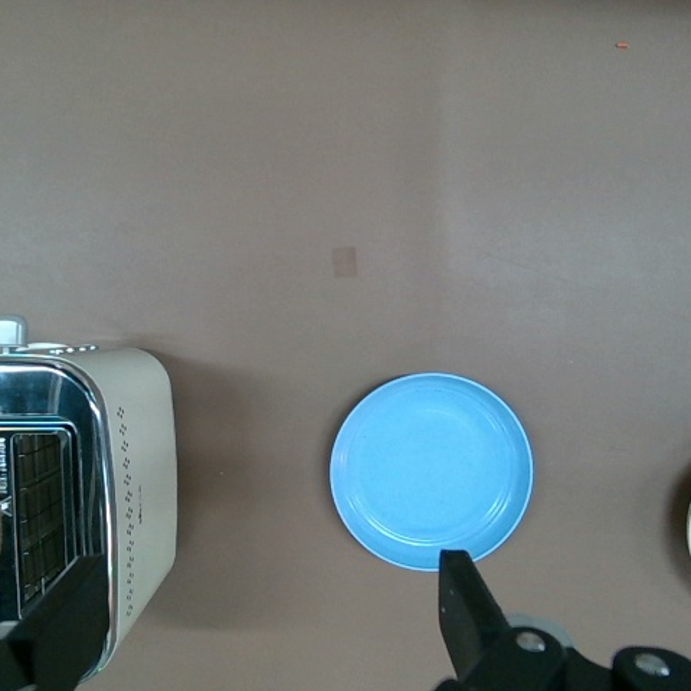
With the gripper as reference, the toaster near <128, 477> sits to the left.
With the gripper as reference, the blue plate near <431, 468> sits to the right.
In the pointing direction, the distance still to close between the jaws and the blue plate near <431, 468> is 15.6 inches.
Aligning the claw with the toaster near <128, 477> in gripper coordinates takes 5.3 inches to the left and 2.4 inches down.
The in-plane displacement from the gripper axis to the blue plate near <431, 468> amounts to 5.1 inches to the right and 3.6 inches down.
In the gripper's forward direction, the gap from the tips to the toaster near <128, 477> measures 10.5 inches.
